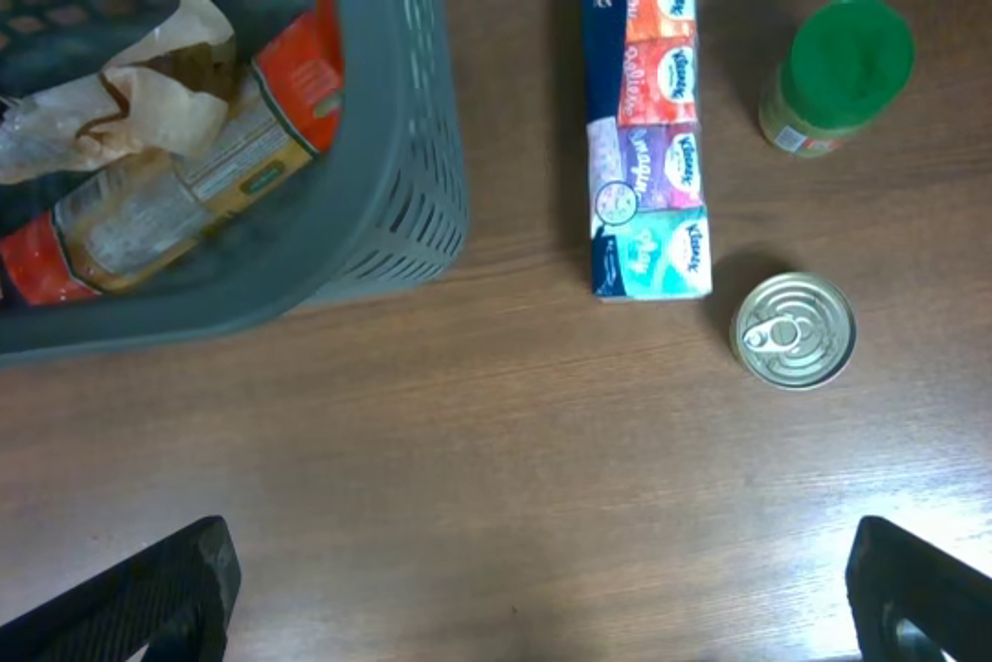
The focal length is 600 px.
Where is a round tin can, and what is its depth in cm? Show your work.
Location: (794, 331)
Edge pixels: (753, 373), (838, 289)
Size in the image = sqrt((838 - 753)^2 + (373 - 289)^2) = 120 px
True size: about 7.5 cm
Depth = focal length * true size / size in the image = 600 * 7.5 / 120 = 37.5 cm
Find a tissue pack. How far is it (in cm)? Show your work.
Location: (649, 149)
Edge pixels: (588, 151), (698, 147)
Size in the image = sqrt((698 - 588)^2 + (151 - 147)^2) = 110 px
True size: about 6.8 cm
Depth = focal length * true size / size in the image = 600 * 6.8 / 110 = 37.1 cm
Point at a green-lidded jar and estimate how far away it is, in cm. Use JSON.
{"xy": [836, 74], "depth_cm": 33.4}
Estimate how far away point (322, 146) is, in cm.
40.7
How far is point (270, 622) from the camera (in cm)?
45.9
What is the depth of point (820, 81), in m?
0.336
